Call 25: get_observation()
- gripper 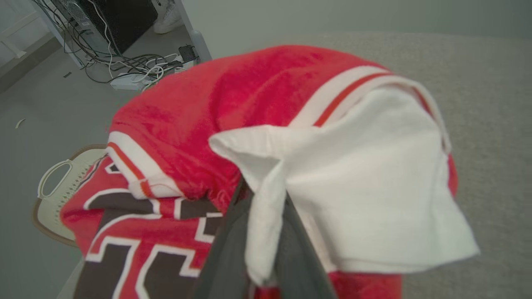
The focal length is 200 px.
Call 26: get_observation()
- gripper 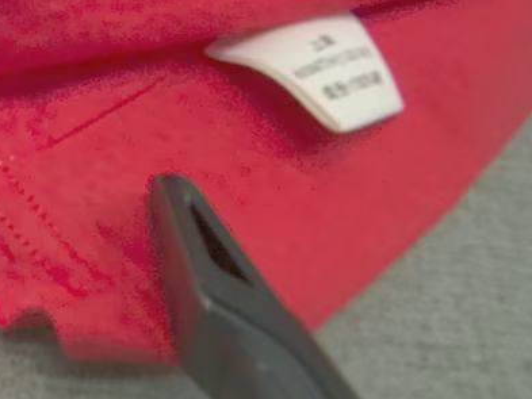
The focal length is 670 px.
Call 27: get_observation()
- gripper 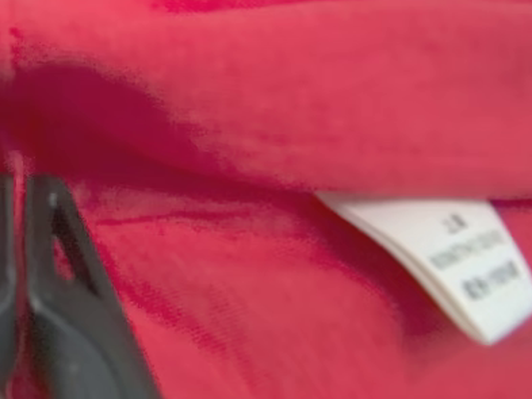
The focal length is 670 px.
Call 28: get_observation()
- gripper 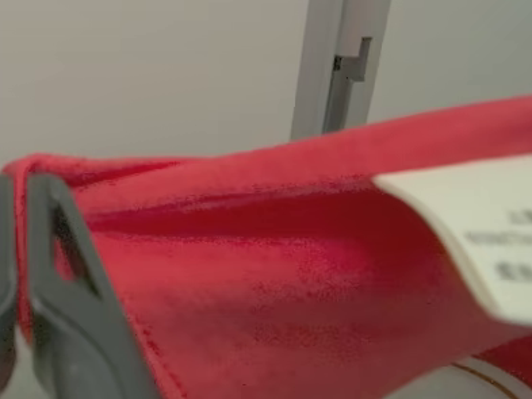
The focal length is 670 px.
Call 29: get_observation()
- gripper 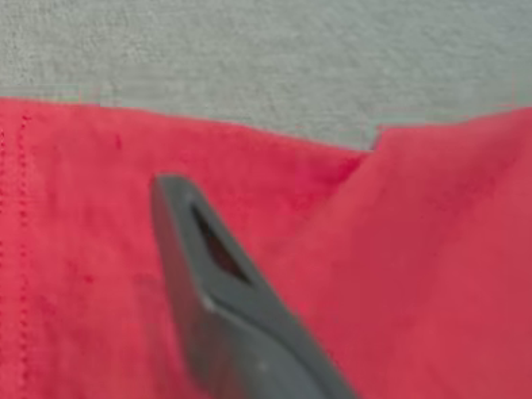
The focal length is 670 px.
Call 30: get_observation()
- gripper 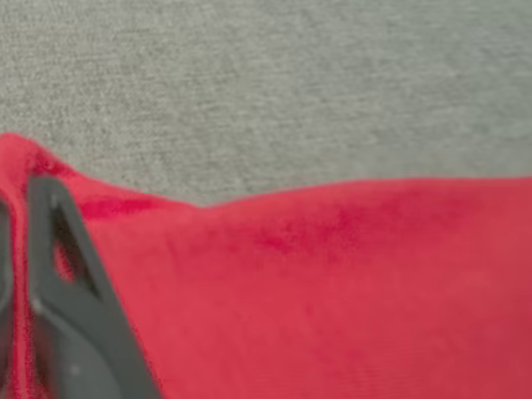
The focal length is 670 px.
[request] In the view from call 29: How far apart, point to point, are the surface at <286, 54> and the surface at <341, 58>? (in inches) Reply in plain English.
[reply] approx 0.7 inches
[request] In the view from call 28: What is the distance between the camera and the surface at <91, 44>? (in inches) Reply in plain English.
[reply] The camera is 15.0 inches from the surface at <91, 44>.
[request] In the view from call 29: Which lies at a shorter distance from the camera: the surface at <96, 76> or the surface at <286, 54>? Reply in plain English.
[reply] The surface at <96, 76> is the nearer one.
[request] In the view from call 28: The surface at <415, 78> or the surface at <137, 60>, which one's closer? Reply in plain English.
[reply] Pretty sure it's the surface at <137, 60>.
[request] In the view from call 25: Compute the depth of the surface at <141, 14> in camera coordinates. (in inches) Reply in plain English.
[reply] Its depth is about 47.6 inches.
